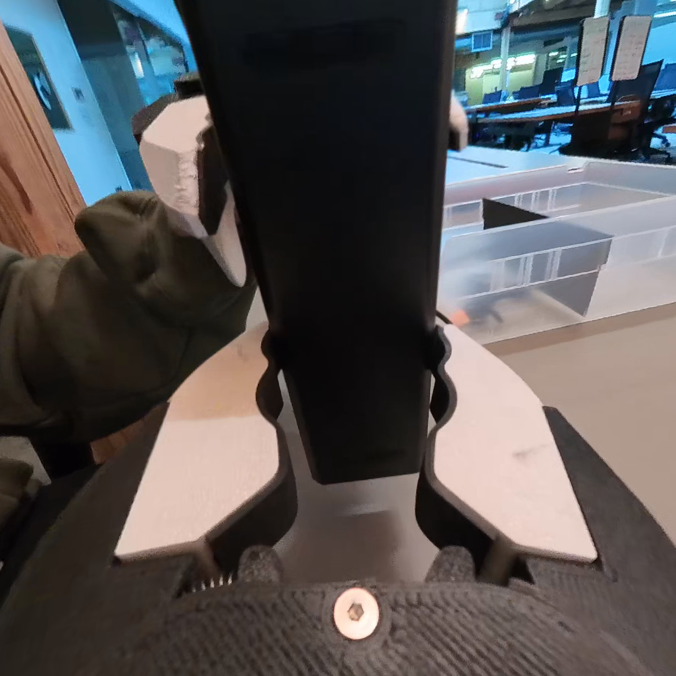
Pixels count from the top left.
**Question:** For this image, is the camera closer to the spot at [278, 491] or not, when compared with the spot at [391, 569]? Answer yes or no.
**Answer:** yes

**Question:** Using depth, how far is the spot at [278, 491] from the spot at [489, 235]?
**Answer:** roughly 245 millimeters

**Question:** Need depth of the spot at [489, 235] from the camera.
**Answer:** About 261 millimeters.

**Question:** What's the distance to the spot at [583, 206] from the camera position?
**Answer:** The camera is 470 millimeters from the spot at [583, 206].

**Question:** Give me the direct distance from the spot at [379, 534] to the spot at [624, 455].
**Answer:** roughly 145 millimeters

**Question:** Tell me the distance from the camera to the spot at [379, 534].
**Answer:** The depth is 186 millimeters.

